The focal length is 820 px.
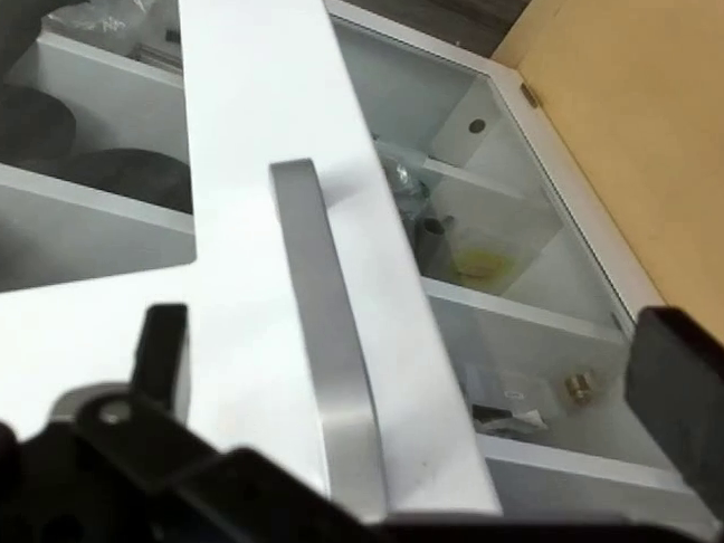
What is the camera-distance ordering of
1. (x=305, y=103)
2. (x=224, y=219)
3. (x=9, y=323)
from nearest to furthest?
1. (x=9, y=323)
2. (x=224, y=219)
3. (x=305, y=103)

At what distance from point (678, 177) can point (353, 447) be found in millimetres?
1049

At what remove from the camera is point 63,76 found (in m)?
0.920

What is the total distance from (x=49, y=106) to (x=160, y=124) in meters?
0.143

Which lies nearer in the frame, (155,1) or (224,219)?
(224,219)

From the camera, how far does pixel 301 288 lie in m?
0.197

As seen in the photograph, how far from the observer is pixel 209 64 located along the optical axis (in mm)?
317

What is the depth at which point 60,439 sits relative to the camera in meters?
0.112

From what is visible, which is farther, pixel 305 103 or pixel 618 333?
pixel 618 333

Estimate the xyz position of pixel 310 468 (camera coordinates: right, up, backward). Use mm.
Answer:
(-12, -45, -189)

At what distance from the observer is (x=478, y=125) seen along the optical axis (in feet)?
4.650

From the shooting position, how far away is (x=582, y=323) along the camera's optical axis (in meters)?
1.064

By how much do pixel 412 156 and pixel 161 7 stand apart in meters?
0.399

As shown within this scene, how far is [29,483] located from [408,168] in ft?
3.399

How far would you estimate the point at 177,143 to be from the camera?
3.363ft

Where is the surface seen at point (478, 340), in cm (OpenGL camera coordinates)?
(13.6, -8.1, -100.4)

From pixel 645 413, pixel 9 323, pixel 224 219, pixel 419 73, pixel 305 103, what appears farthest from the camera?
pixel 419 73

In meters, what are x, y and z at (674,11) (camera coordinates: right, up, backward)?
(0.430, 0.363, -1.199)

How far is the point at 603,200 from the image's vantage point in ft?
4.053

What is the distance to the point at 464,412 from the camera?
20.3 cm

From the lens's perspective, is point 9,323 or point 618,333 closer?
point 9,323

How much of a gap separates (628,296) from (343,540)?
1.055m

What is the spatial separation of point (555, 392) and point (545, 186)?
1.053ft
